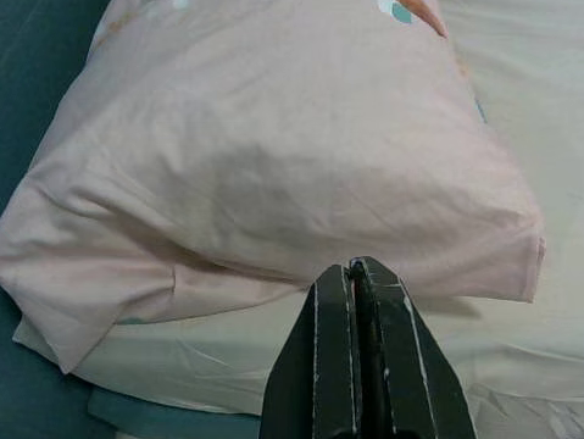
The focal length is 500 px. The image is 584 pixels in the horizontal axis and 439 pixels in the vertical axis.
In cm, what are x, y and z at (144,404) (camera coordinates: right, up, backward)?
(-17.5, -21.7, -57.8)

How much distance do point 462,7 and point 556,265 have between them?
13.82 inches

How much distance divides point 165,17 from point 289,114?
17.9cm

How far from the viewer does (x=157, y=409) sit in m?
0.588

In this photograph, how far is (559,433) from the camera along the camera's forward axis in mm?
423

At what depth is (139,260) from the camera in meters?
0.391

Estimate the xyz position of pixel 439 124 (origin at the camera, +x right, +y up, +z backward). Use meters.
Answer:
(0.100, 0.065, -0.332)

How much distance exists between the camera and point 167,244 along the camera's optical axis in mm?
384

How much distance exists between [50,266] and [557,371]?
1.303 feet

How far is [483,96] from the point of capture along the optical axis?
493mm

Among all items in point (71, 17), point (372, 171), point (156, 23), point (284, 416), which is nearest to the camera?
point (284, 416)

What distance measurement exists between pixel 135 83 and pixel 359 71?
6.47 inches

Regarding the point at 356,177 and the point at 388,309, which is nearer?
the point at 388,309

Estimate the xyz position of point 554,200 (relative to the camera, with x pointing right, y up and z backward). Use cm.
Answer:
(22.8, 1.7, -41.7)

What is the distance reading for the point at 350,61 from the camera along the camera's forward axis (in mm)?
365

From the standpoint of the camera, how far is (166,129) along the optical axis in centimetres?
33.4

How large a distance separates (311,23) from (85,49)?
307 mm

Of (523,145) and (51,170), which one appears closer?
(51,170)

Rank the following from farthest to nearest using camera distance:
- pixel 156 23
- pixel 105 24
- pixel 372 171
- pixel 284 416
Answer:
pixel 105 24
pixel 156 23
pixel 372 171
pixel 284 416

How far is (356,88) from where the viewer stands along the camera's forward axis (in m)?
0.345

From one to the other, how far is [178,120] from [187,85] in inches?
1.33

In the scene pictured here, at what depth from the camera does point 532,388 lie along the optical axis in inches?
15.12

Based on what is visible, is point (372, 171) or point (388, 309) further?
point (372, 171)
